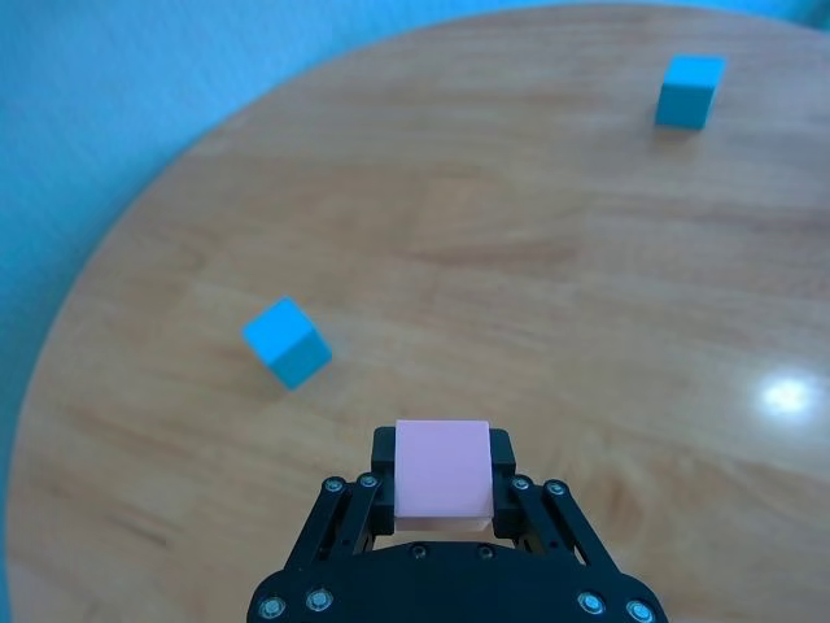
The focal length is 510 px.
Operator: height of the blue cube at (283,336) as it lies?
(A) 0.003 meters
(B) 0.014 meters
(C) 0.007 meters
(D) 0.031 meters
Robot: D
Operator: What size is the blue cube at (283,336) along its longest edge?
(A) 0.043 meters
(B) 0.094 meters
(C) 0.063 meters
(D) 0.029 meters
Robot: A
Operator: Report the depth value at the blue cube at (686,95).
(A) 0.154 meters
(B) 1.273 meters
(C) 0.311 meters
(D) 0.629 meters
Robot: C
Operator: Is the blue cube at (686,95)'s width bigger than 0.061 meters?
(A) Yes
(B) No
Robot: B
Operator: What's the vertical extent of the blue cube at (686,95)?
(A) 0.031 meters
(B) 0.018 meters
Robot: A
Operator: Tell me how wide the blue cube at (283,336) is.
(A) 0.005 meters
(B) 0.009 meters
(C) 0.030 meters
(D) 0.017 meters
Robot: C
